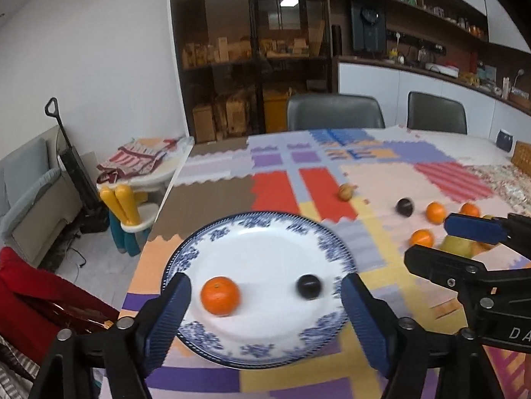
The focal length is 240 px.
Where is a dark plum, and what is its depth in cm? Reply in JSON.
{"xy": [308, 286], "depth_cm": 22.0}
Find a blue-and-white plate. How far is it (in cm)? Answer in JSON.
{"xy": [264, 248], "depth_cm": 29.2}
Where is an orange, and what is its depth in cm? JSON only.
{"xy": [220, 296], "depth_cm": 20.5}
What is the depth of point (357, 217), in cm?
33.5
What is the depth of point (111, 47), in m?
1.03
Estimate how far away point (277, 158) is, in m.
0.52
